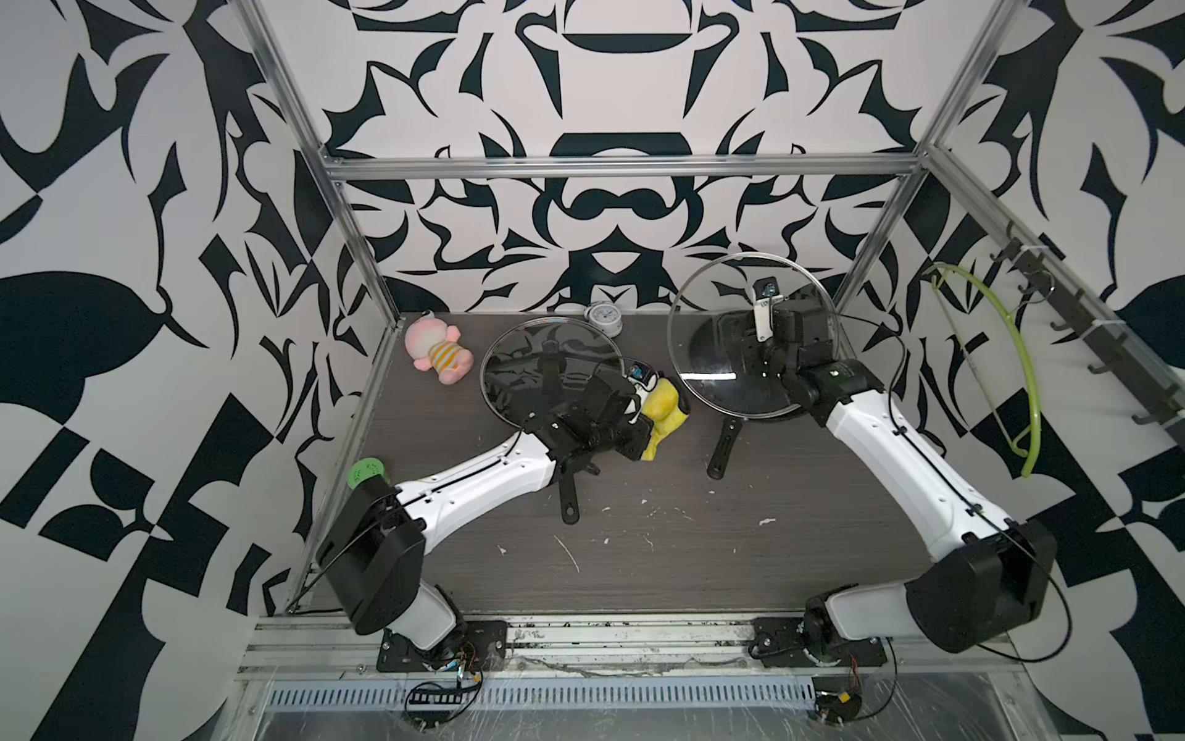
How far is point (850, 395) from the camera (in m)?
0.540
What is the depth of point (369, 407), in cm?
109.0
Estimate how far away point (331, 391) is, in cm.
100.7
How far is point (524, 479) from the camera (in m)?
0.534
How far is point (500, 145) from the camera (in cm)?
92.8
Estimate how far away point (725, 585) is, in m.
0.815
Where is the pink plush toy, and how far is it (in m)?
(434, 344), 1.080 m
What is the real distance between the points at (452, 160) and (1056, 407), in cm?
111.2
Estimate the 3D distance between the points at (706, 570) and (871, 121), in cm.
89.9
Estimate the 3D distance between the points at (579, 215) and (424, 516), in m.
0.773
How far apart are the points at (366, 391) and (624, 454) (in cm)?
72.9
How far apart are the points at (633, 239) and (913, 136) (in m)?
0.591
